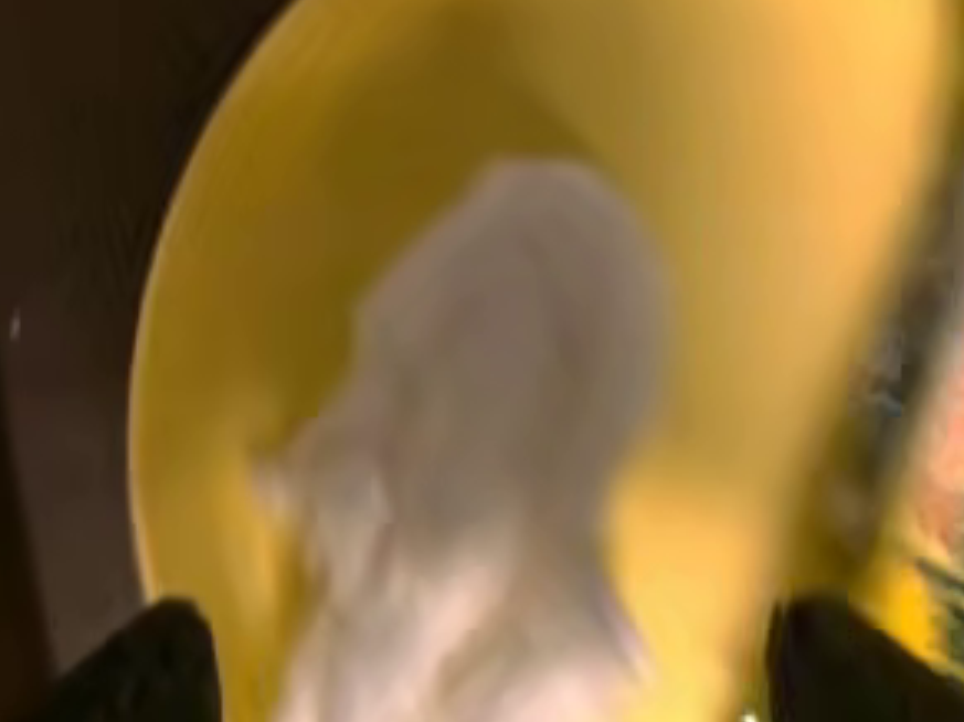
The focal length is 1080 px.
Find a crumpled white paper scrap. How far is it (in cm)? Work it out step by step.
Position in the image: (475, 471)
Endpoints: (278, 497), (601, 527)
Size in the image = √((601 − 278)² + (527 − 497)²) = 324 px
True size ≈ 4.5 cm
Depth = focal length × true size / size in the image = 1080 × 4.5 / 324 = 15.0 cm
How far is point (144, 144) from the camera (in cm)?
16.9
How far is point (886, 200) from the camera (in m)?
0.17
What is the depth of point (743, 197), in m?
0.17
